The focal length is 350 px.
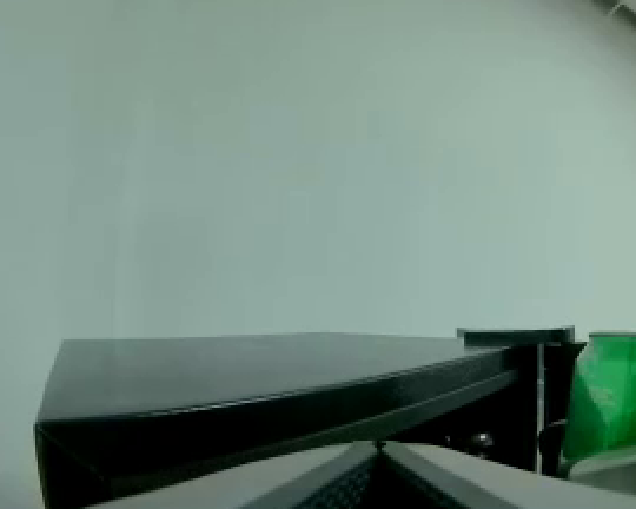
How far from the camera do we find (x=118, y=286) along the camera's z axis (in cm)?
83.1

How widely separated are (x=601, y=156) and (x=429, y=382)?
5.049 feet

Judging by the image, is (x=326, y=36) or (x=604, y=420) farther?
(x=326, y=36)

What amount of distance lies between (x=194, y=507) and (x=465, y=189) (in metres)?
1.102

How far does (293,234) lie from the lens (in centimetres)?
92.4

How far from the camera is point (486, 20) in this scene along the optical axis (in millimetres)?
1135

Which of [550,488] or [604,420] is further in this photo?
[604,420]

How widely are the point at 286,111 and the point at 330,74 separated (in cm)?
19.0

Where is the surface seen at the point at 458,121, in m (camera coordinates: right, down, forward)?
(0.444, -0.437, 1.052)

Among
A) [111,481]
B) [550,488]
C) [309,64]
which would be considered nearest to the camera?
[550,488]

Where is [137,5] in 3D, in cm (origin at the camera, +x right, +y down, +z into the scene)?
(-54.5, -71.9, 88.5)

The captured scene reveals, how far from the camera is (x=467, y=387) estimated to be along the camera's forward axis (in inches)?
8.92

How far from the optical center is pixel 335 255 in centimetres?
93.7

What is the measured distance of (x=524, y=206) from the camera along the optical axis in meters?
1.062

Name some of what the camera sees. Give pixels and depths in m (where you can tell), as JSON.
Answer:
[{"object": "can", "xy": [634, 387]}, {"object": "fridge", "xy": [276, 401], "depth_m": 0.160}]

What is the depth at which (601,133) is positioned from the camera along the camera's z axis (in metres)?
1.184

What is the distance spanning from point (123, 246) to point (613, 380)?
947mm

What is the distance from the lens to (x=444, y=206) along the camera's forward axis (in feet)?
3.310
